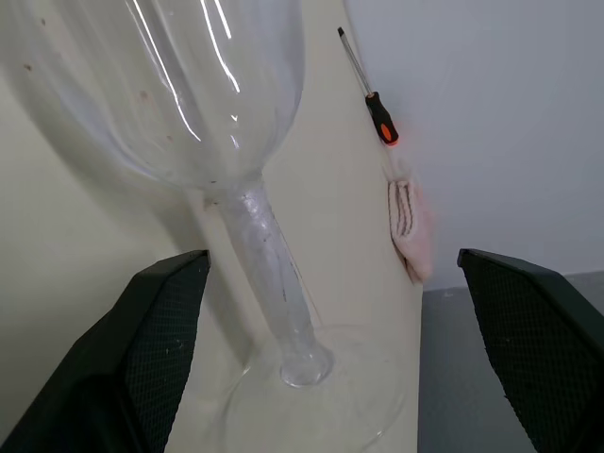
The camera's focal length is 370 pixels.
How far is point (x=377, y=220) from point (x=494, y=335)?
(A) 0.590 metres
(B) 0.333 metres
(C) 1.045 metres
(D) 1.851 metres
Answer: B
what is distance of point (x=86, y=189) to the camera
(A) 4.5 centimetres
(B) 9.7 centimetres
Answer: B
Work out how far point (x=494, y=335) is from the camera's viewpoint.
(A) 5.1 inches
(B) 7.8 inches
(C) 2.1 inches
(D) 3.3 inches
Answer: D
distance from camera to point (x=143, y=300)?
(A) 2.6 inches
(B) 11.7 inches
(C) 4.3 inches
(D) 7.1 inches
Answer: A
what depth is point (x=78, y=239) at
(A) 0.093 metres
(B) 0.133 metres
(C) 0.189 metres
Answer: A
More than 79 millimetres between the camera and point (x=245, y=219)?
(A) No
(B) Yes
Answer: B
